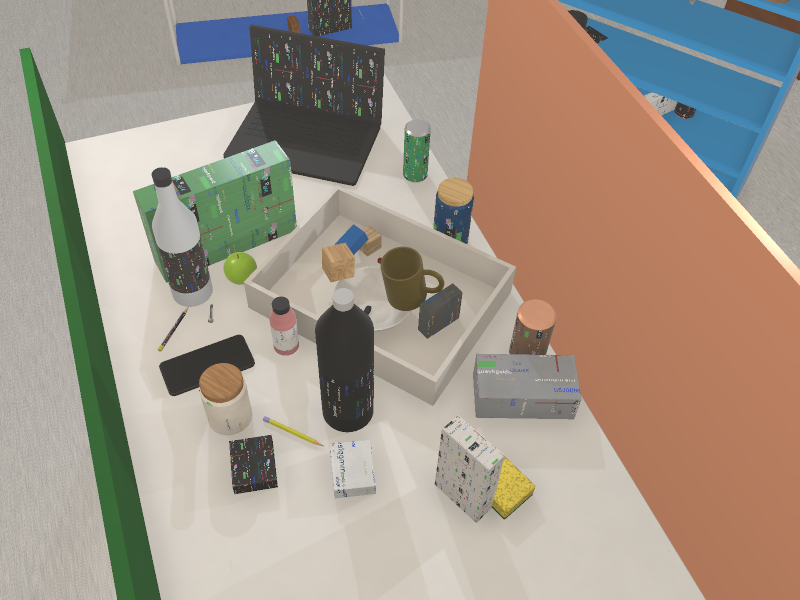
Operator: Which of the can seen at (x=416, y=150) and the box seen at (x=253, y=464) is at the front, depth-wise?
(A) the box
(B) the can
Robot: A
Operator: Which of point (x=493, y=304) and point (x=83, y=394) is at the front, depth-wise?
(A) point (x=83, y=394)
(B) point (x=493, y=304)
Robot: A
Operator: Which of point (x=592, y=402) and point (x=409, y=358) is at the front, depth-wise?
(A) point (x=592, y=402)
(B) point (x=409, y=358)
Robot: B
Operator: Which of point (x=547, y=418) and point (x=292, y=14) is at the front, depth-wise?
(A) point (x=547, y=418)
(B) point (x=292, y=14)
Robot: A
